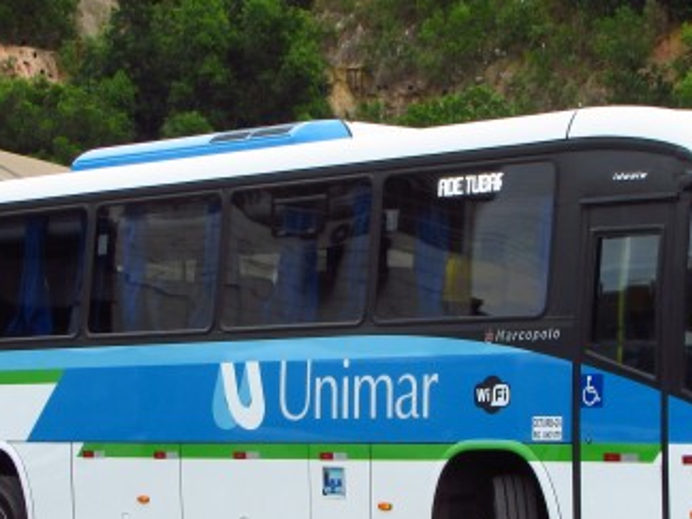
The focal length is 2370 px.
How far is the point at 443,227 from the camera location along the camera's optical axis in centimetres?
1506

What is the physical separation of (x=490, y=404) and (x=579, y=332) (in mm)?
805

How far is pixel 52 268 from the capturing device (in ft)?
60.0

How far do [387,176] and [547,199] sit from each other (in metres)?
1.49

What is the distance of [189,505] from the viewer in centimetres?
1677

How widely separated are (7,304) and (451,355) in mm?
5083

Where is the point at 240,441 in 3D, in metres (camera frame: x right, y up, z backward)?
(-0.73, -1.25, -16.36)

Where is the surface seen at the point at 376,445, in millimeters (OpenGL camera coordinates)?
(200, -1202, -15315)

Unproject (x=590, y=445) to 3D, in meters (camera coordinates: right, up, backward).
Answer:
(1.44, -1.09, -13.87)

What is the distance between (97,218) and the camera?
17924 mm

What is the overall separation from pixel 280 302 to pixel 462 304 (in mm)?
1777

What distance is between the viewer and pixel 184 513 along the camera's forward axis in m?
16.8

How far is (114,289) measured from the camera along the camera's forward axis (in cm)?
1763

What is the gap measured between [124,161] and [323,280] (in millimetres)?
3102

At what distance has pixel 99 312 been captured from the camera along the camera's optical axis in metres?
17.7

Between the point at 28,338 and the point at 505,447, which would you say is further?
the point at 28,338

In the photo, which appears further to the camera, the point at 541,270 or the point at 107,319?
the point at 107,319

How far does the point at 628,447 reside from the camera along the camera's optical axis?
13.7 metres

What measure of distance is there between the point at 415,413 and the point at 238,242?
227 cm

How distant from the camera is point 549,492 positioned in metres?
14.1

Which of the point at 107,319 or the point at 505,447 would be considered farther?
the point at 107,319
